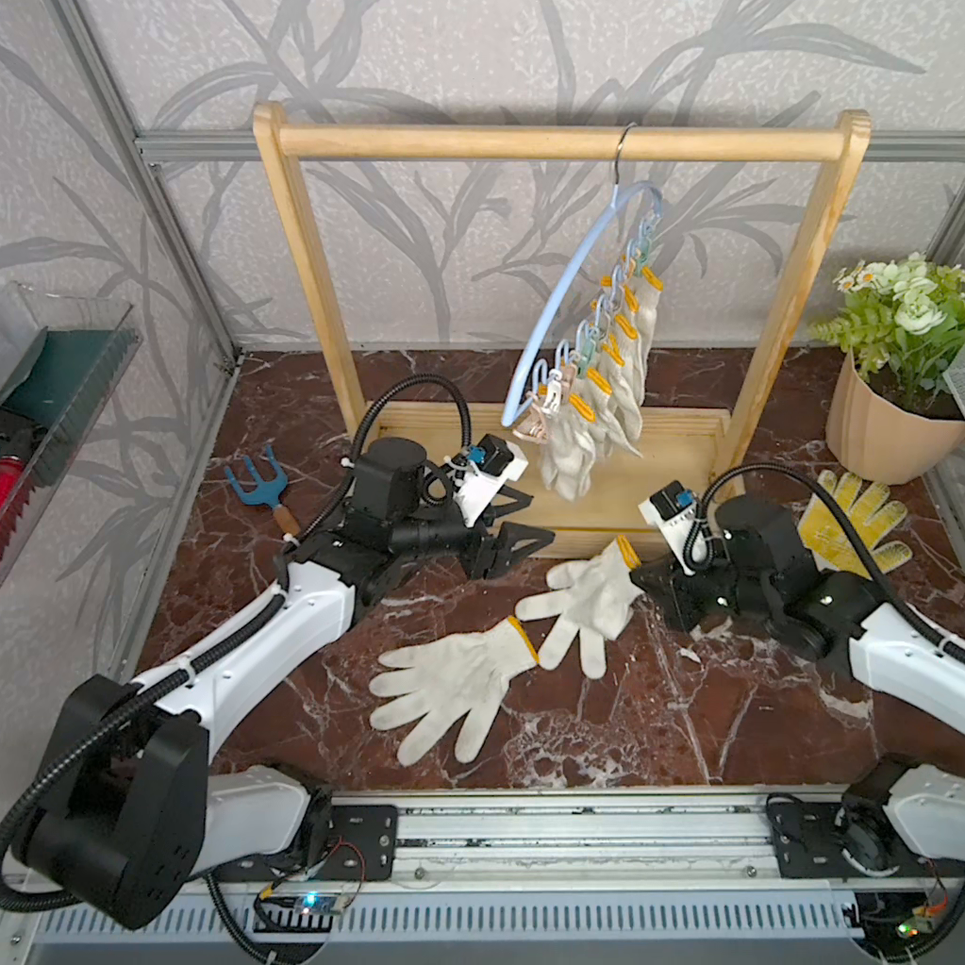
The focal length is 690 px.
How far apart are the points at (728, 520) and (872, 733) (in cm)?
40.4
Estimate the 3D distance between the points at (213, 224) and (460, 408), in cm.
63.9
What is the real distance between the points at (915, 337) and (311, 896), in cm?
93.0
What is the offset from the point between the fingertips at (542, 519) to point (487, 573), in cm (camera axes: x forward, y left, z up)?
-5.4, 6.0, -4.8
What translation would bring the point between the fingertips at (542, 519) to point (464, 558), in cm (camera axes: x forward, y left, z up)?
-5.3, 8.3, -3.3
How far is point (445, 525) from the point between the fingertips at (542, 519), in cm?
12.7
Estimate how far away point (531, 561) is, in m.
0.97
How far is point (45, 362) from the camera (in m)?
0.76
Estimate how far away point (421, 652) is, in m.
0.88
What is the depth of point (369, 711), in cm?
84.0
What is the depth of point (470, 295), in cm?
119.4
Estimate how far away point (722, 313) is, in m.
1.23
